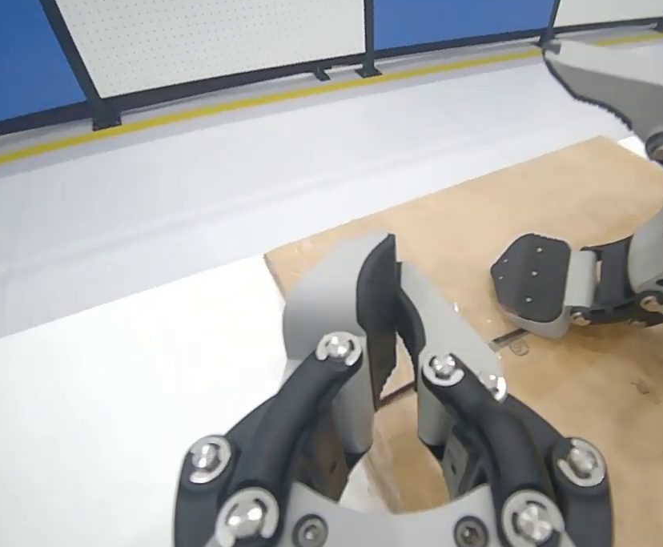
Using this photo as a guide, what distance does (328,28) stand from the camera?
2145 millimetres

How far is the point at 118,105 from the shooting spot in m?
2.103

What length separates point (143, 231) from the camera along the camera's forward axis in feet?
4.991

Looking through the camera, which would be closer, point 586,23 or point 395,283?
point 395,283

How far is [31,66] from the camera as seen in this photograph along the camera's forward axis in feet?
6.024

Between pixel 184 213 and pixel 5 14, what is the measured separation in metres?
1.163

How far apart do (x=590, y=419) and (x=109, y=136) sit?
2.375m

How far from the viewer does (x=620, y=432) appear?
5.86 inches

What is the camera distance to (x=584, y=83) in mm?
107

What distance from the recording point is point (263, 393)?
351mm

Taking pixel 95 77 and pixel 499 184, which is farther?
pixel 95 77

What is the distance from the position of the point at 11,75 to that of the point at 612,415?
2488 mm

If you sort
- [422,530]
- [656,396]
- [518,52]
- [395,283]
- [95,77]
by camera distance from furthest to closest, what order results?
[518,52] > [95,77] > [656,396] > [395,283] > [422,530]

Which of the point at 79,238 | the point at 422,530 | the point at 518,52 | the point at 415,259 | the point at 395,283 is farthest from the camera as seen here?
the point at 518,52

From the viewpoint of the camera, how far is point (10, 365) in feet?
1.306

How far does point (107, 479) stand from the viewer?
1.028 ft

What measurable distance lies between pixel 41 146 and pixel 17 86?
282 millimetres

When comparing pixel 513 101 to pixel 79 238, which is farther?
pixel 513 101

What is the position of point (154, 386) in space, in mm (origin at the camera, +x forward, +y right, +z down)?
(367, -158, 101)

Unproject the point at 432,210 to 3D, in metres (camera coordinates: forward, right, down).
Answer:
(0.248, 0.067, -0.042)

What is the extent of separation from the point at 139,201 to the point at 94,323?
54.34 inches

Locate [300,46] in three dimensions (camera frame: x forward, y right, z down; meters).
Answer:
(2.176, -0.181, -1.298)

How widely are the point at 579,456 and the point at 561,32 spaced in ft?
11.763
